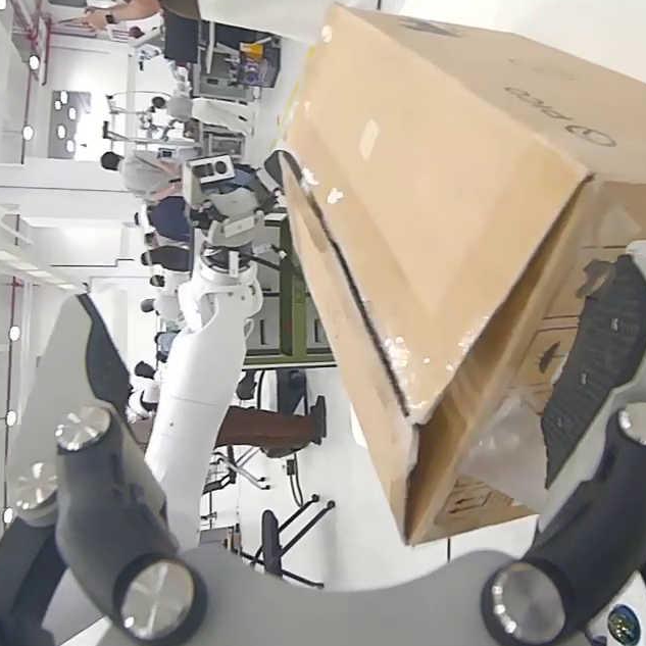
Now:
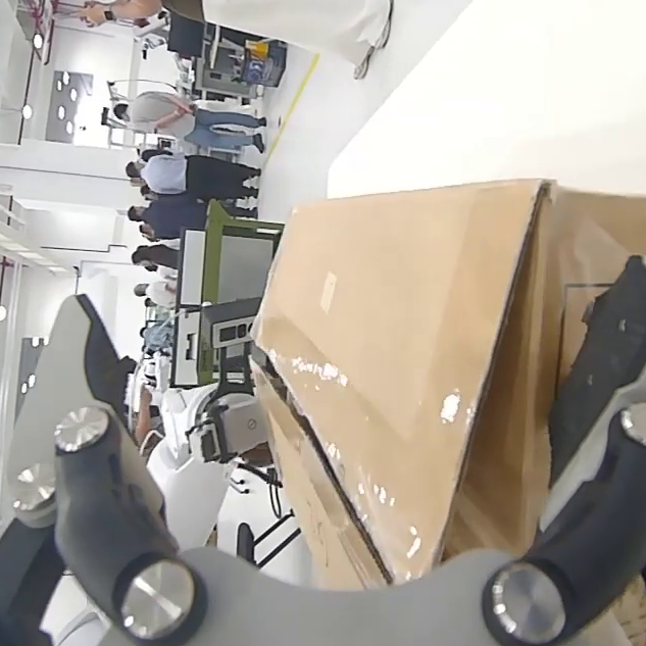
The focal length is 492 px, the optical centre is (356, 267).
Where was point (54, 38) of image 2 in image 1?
[50, 58]
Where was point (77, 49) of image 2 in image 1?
[73, 68]
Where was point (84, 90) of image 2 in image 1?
[82, 108]
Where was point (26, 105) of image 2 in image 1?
[26, 126]
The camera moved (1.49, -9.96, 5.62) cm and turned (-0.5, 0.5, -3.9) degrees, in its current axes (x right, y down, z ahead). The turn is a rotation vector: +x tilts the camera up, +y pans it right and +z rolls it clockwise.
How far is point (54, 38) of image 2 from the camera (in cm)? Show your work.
Same point in image 1: (50, 58)
Lens distortion: small
Corrected for the turn = (50, 58) rotated by (0.5, -0.5, 3.9) degrees = (58, 31)
Shift in y = 31 - 38 = -7 px, too small to triangulate
Estimated depth ~ 538.2 cm
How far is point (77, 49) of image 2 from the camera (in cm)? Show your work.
Same point in image 1: (73, 68)
Lens distortion: small
Corrected for the turn = (73, 68) rotated by (0.5, -0.5, 3.9) degrees = (81, 43)
Shift in y = 43 - 49 = -6 px, too small to triangulate
Estimated depth ~ 540.6 cm
